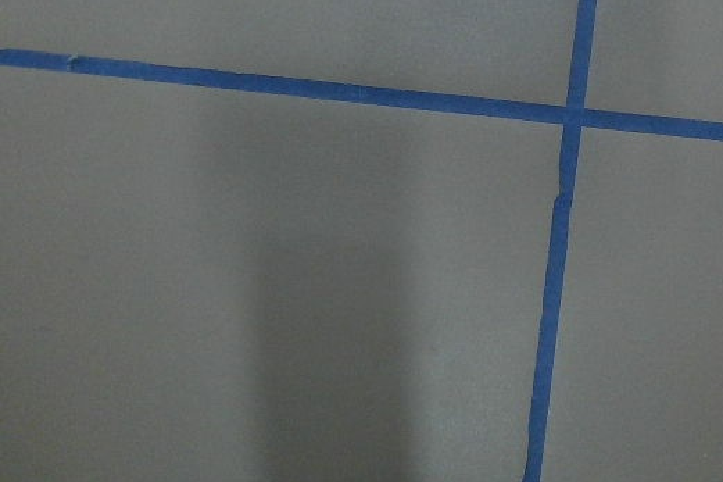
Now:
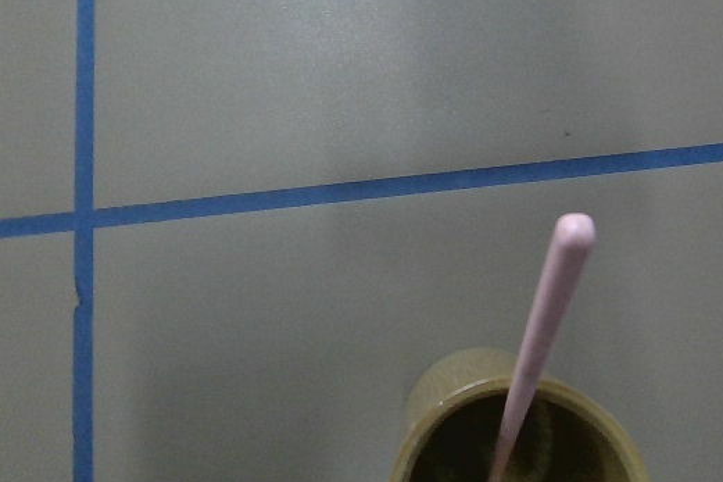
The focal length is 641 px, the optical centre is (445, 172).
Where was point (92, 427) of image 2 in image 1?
[558, 304]
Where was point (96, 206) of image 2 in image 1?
[586, 106]
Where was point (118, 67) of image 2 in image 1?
out of view
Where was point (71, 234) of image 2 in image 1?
[561, 126]
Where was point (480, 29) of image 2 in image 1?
out of view
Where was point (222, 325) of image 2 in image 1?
[688, 242]
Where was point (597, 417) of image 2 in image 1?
out of view
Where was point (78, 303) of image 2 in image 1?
[559, 193]
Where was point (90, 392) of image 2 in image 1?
[560, 274]
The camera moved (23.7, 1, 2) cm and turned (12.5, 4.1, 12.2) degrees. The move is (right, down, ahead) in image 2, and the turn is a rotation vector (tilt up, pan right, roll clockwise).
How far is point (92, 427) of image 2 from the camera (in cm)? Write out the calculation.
In image 1: (558, 304)
Lens distortion: small
Corrected for the turn = (558, 304) rotated by (-12.5, -4.1, -12.2) degrees = (559, 431)
Disparity in x = 559 - 92 = 467 px
Pixels from centre = 559 - 445 = 114 px
Depth = (focal length * move right - pixels from centre * move ahead) / disparity = (641 * 23.7 - 114 * 2) / 467 = (15191.7 - 228) / 467 = 14963.7 / 467 = 32.0 cm
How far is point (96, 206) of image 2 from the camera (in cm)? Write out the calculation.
In image 1: (586, 106)
Lens distortion: small
Corrected for the turn = (586, 106) rotated by (-12.5, -4.1, -12.2) degrees = (536, 222)
Disparity in x = 536 - 96 = 440 px
Pixels from centre = 536 - 445 = 91 px
Depth = (focal length * move right - pixels from centre * move ahead) / disparity = (641 * 23.7 - 91 * 2) / 440 = (15191.7 - 182) / 440 = 15009.7 / 440 = 34.1 cm
